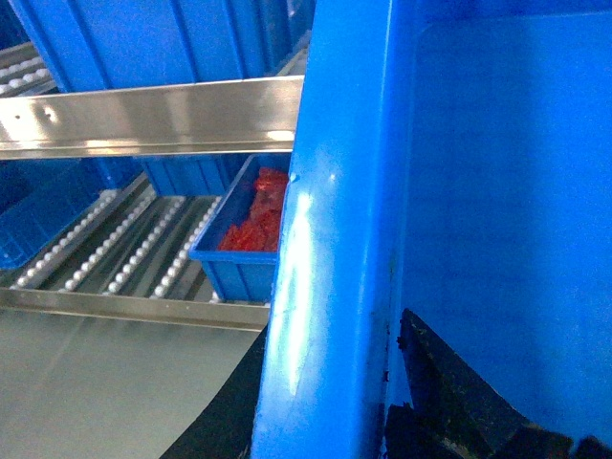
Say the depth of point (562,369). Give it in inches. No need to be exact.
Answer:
8 in
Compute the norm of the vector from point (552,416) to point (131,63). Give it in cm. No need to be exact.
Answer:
58 cm
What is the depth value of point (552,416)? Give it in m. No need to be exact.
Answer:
0.17 m
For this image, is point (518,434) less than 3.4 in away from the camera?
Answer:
yes
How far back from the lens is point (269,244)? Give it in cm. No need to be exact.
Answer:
97 cm
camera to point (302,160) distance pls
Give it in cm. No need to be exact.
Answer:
7 cm
